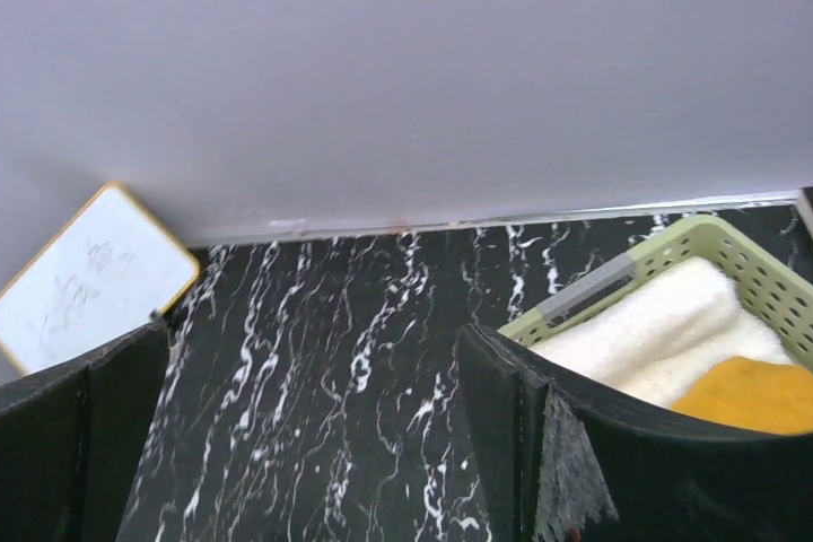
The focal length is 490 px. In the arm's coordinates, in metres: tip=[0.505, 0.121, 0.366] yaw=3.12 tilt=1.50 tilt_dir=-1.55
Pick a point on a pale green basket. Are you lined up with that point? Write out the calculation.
Pale green basket: at (778, 296)
Where the gripper would land, going straight down: (533, 506)
Error right in the image ≈ 0.205 m
Error up in the image ≈ 0.108 m
Image right, in the arm's axes = (cos(yaw), sin(yaw)) = (cos(3.12), sin(3.12)) = (-1.000, 0.022)
Image up, in the arm's axes = (-sin(yaw), cos(yaw)) = (-0.022, -1.000)
Move = error right × image right + error up × image up = 0.205 × (-1.000, 0.022) + 0.108 × (-0.022, -1.000) = (-0.207, -0.103) m
Target = tip + move = (0.505, 0.121) + (-0.207, -0.103) = (0.298, 0.018) m
Distance to move = √((-0.207)² + (-0.103)²) = 0.231 m
Lined up (within 0.02 m)? 0.231 ≥ 0.02, so no
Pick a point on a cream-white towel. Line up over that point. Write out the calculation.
Cream-white towel: at (678, 326)
Where the gripper would land, going straight down: (533, 506)
Error right in the image ≈ 0.141 m
Error up in the image ≈ 0.102 m
Image right, in the arm's axes = (cos(yaw), sin(yaw)) = (cos(3.12), sin(3.12)) = (-1.000, 0.022)
Image up, in the arm's axes = (-sin(yaw), cos(yaw)) = (-0.022, -1.000)
Move = error right × image right + error up × image up = 0.141 × (-1.000, 0.022) + 0.102 × (-0.022, -1.000) = (-0.143, -0.099) m
Target = tip + move = (0.505, 0.121) + (-0.143, -0.099) = (0.362, 0.022) m
Distance to move = √((-0.143)² + (-0.099)²) = 0.174 m
Lined up already (within 0.02 m)? 0.174 ≥ 0.02, so no
